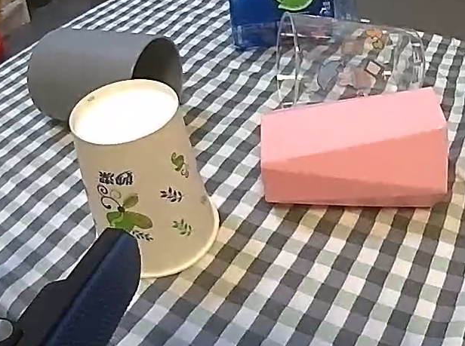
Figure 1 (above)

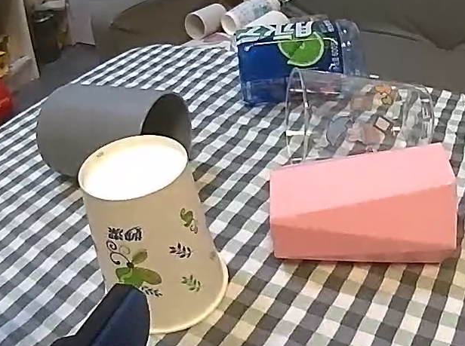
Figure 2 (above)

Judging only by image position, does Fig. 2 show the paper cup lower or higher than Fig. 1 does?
Lower.
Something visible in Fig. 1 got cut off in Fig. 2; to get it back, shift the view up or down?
Down.
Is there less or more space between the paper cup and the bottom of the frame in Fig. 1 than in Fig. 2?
More.
